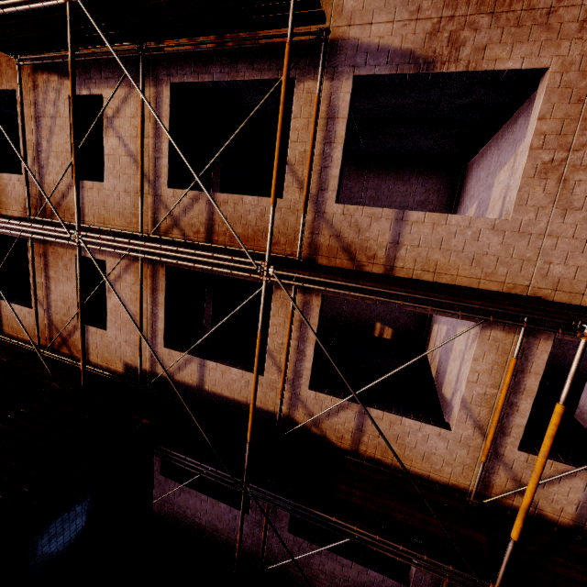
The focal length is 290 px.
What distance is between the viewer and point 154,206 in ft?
23.2

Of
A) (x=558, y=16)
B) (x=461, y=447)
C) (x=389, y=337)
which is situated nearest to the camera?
(x=558, y=16)

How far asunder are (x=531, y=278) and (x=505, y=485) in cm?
392

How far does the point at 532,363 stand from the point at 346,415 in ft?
11.6

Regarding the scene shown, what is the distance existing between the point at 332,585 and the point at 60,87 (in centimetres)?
1415

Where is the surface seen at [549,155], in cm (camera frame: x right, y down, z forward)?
(394, -212, 452)

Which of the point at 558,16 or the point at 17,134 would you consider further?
the point at 17,134

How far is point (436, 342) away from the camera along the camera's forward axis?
1095 centimetres

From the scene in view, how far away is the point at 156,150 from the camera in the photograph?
6797 mm

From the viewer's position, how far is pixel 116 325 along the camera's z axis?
8.14m

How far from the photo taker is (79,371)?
8227mm

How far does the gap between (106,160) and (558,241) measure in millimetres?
9567

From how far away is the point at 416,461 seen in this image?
600 cm

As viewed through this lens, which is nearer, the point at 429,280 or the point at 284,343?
the point at 429,280

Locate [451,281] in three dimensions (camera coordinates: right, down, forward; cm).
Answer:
(283, -22, 525)

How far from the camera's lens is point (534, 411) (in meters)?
8.81

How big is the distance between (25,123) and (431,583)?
15106mm

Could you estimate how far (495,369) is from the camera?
5250 mm

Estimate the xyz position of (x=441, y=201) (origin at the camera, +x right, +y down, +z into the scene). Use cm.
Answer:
(609, -379, 1206)

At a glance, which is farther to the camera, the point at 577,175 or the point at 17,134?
the point at 17,134

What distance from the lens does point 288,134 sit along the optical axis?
10.5 m

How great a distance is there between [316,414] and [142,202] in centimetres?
633

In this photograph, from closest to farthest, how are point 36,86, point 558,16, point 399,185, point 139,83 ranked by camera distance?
point 558,16
point 139,83
point 36,86
point 399,185
